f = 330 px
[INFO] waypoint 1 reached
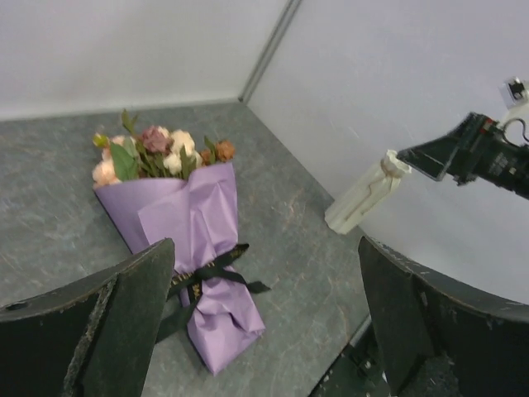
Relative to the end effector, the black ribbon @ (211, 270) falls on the left.
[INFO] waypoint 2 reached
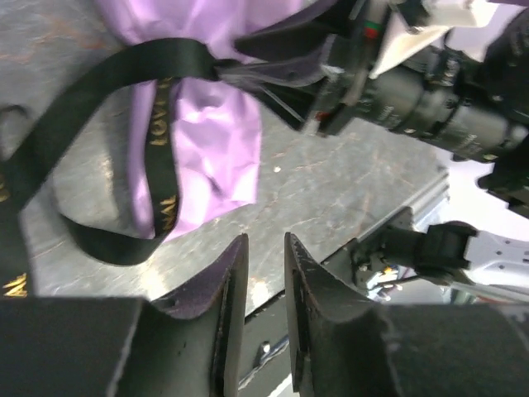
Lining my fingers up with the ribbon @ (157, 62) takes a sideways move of 3 in to the left.
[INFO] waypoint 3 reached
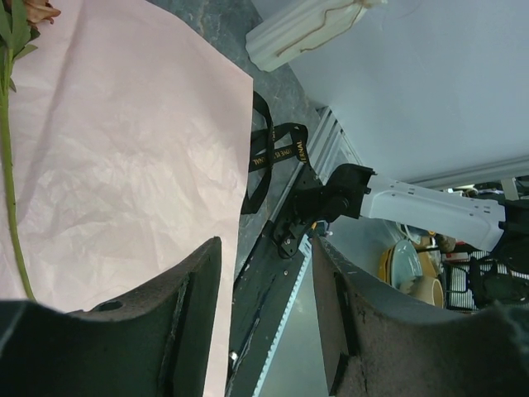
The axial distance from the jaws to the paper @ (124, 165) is 8 in.
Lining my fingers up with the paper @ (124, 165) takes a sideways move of 7 in to the left.
